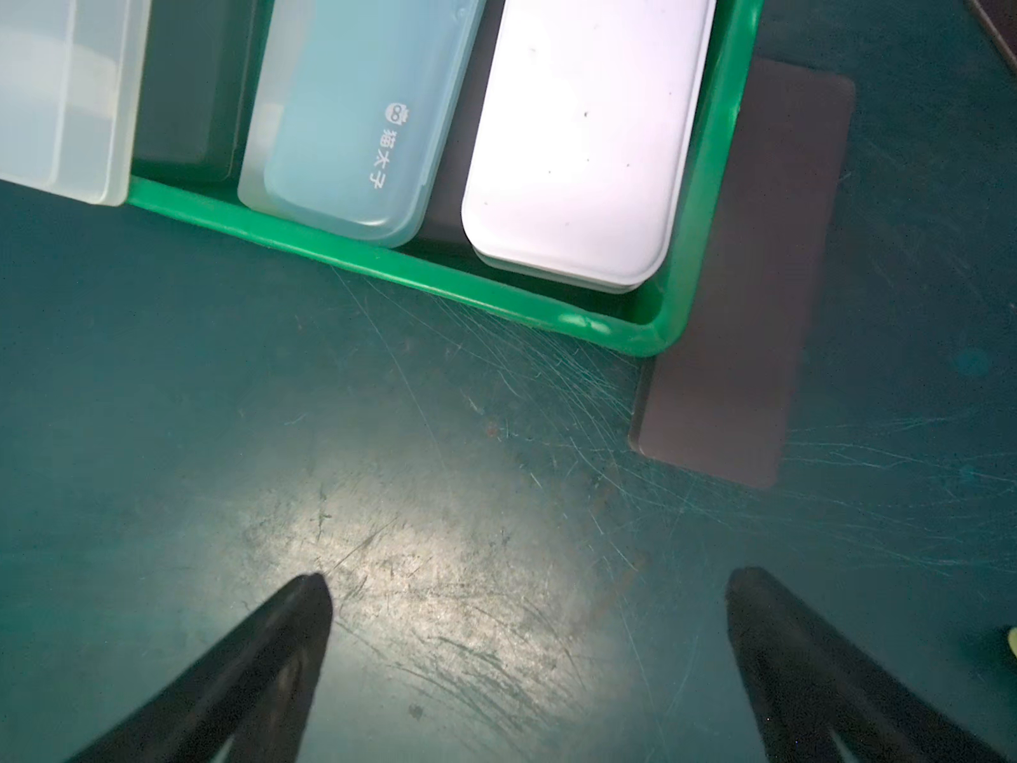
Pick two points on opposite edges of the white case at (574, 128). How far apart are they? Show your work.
True size ≈ 8.8 cm
Opposite edges: (482, 111), (686, 150)
Apparent size = √((686 - 482)² + (150 - 111)²) = 208 px
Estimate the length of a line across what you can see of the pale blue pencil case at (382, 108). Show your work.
True size ≈ 7.8 cm
Opposite edges: (292, 83), (447, 127)
Apparent size = √((447 - 292)² + (127 - 83)²) = 161 px
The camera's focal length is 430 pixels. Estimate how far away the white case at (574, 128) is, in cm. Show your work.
Depth = focal length · true size / apparent size = 430 · 8.8 / 208 = 18.2 cm
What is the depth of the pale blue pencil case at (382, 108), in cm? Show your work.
Depth = focal length · true size / apparent size = 430 · 7.8 / 161 = 20.8 cm
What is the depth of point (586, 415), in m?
0.232
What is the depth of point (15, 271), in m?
0.250
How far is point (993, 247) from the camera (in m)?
0.227
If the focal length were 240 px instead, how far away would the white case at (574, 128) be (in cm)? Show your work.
Depth = focal length · true size / apparent size = 240 · 8.8 / 208 = 10.2 cm
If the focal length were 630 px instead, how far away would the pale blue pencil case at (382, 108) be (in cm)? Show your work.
Depth = focal length · true size / apparent size = 630 · 7.8 / 161 = 30.5 cm
